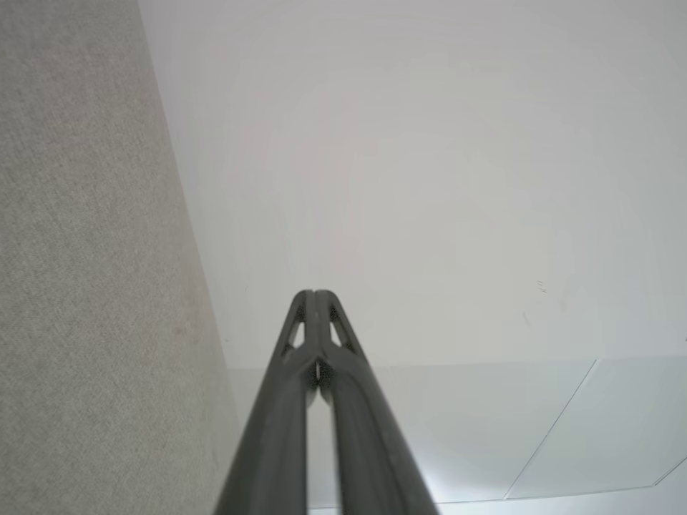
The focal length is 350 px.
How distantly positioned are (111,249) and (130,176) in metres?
0.06

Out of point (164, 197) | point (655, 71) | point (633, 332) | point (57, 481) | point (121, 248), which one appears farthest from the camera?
point (633, 332)

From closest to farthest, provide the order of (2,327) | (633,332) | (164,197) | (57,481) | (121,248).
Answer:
(2,327), (57,481), (121,248), (164,197), (633,332)

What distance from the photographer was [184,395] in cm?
34.8

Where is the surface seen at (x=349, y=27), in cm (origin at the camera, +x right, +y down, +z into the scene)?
(0.8, -30.3, 45.3)

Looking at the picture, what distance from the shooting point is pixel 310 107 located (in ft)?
1.67

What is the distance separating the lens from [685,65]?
0.48 meters

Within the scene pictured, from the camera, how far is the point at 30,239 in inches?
6.32

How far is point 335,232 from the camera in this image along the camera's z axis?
25.14 inches

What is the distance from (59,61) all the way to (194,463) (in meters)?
0.39

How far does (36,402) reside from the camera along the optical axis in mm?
166

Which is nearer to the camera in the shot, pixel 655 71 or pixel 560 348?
pixel 655 71

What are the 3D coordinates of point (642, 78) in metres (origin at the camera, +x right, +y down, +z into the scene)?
(0.409, -0.246, 0.488)

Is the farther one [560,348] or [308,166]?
[560,348]

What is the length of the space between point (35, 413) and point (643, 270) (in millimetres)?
898

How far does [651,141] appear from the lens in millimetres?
544

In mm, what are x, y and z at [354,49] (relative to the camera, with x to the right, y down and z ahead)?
(15, -281, 469)

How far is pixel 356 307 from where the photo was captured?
0.74m

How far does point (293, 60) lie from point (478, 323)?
0.62m

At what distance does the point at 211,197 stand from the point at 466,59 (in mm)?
438

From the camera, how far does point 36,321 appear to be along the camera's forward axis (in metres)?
0.17

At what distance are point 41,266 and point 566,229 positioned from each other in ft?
2.35

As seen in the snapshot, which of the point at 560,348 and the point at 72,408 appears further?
the point at 560,348
